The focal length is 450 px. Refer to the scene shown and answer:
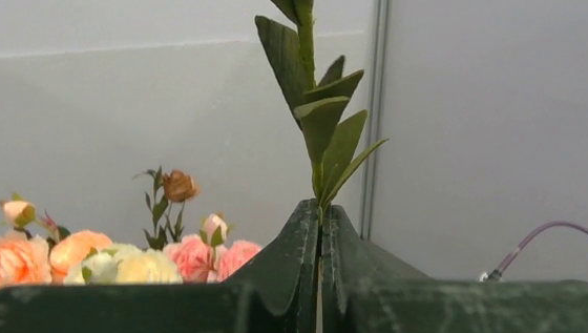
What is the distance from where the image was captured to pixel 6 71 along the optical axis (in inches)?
26.25

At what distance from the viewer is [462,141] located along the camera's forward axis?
1.002m

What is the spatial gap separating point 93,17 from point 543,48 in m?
0.790

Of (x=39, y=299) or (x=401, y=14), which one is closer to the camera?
(x=39, y=299)

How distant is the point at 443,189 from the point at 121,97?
0.734 m

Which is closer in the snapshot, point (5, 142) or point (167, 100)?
point (5, 142)

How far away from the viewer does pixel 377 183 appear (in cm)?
123.7

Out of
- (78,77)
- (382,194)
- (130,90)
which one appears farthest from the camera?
(382,194)

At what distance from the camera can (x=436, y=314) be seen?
0.105 feet

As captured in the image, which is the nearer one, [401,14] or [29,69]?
[29,69]

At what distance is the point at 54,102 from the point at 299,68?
2.276 ft

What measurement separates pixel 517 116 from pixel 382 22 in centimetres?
39.9

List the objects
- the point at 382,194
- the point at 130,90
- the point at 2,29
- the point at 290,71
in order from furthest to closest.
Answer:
the point at 382,194, the point at 130,90, the point at 2,29, the point at 290,71

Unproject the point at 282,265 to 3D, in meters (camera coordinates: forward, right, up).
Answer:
(0.090, -0.002, -0.019)

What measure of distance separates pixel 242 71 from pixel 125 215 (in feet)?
1.145

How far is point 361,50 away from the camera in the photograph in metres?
1.094

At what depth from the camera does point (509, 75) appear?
882 millimetres

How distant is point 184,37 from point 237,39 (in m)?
0.111

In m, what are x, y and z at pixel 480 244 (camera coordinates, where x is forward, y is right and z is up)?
(1.025, 0.432, -0.180)

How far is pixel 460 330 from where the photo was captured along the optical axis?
3.1 centimetres

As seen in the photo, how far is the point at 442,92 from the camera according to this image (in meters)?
1.012

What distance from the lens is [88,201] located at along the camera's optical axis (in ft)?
2.625

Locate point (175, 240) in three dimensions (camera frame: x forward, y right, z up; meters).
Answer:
(0.645, -0.162, -0.102)
